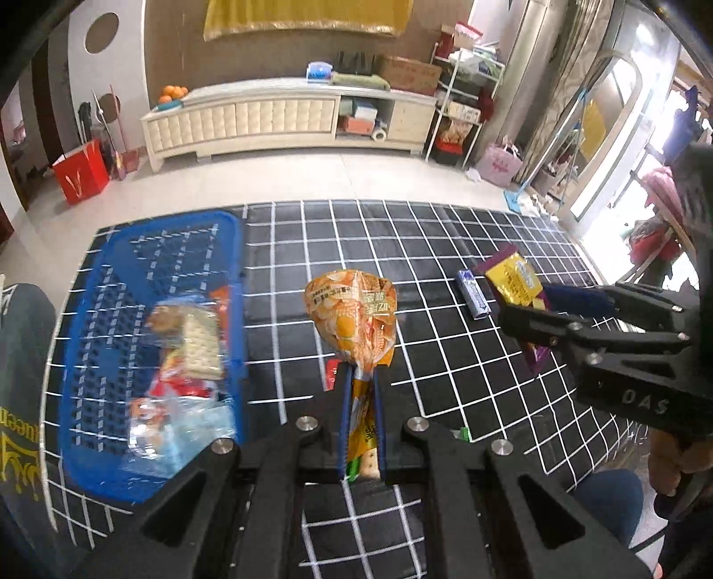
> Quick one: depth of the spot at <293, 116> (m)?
1.232
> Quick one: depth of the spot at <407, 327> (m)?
0.353
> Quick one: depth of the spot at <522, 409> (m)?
0.303
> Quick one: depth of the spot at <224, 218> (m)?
0.240
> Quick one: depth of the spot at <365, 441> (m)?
0.113
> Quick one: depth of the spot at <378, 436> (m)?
0.077
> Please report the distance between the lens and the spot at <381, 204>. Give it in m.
0.496
